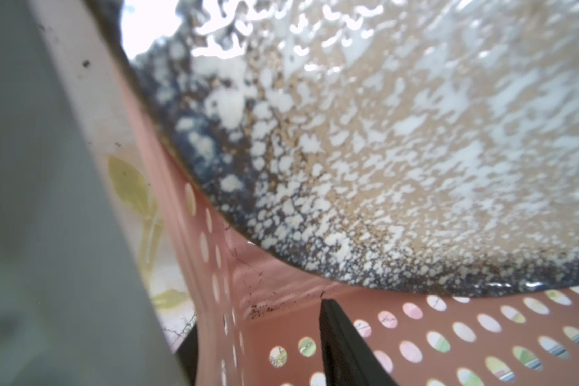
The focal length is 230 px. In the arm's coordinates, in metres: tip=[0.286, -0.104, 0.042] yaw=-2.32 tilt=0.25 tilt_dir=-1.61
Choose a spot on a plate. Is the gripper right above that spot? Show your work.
Plate: at (459, 158)
Where the gripper would land: (264, 279)
Gap right in the image ≈ 0.057 m
Gap up in the image ≈ 0.062 m
Image right, in the arm's axes = (cos(yaw), sin(yaw)) = (cos(-2.32), sin(-2.32)) = (-0.681, -0.732)
Image up, in the arm's axes = (-sin(yaw), cos(yaw)) = (0.732, -0.681)
Move = gap right × image right + gap up × image up = 0.057 × (-0.681, -0.732) + 0.062 × (0.732, -0.681) = (0.007, -0.084) m
New position = tip + move = (0.286, -0.104) + (0.007, -0.084) = (0.293, -0.188) m
Length of the move = √(0.007² + (-0.084)²) = 0.084 m
Lined up (within 0.02 m)? 0.084 ≥ 0.02, so no
